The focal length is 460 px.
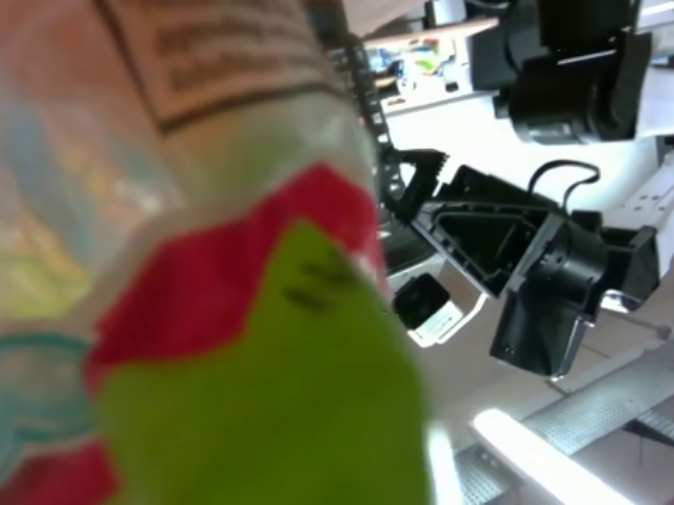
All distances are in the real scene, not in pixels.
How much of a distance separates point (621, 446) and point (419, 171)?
2426 millimetres

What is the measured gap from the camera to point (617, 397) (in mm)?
2388

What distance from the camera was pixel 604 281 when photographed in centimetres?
37.5

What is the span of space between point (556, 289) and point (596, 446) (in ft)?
7.531

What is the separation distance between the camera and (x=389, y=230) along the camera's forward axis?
37.5cm

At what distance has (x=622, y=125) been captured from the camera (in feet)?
1.078

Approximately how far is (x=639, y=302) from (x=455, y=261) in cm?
22.2

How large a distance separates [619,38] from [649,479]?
263.5 centimetres

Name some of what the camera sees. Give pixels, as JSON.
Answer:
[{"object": "snack packet", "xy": [163, 267]}]

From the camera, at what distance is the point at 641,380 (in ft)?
8.090

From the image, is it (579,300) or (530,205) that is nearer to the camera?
(530,205)

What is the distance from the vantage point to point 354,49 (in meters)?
0.468

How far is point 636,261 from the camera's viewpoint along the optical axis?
1.251 feet

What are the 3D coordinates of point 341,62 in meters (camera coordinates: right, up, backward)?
(0.005, 0.189, -0.451)

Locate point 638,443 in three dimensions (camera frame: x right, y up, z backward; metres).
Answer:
(1.413, -0.899, -2.151)

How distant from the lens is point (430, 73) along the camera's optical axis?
2214 mm

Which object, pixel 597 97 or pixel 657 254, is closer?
pixel 597 97

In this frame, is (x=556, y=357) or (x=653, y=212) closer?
(x=556, y=357)
